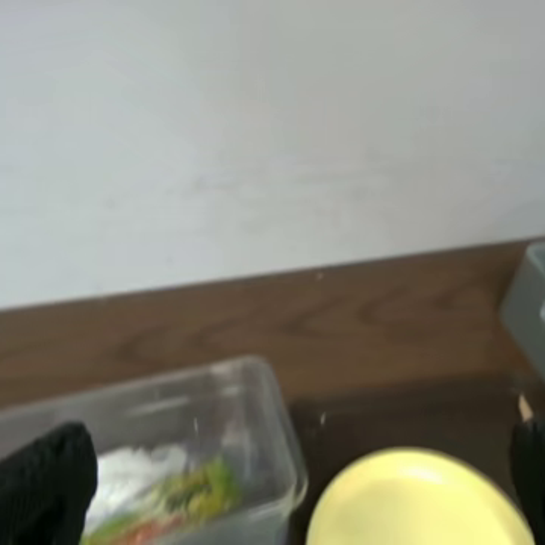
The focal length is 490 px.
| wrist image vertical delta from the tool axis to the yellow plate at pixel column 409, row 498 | down 29.6 cm |
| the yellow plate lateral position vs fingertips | right 9.7 cm |
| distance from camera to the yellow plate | 43.2 cm |
